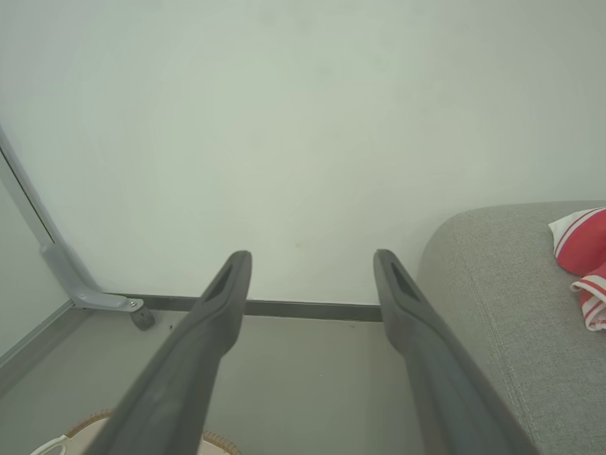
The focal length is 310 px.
**What's farther from the viewpoint: pixel (512, 47) or pixel (381, 403)?
1. pixel (512, 47)
2. pixel (381, 403)**
2

**Which has the larger depth value, pixel (232, 237) or pixel (544, 59)?
1. pixel (544, 59)
2. pixel (232, 237)**
2

**Which has the larger distance to the camera, pixel (31, 121) or pixel (42, 227)?
1. pixel (42, 227)
2. pixel (31, 121)**
1

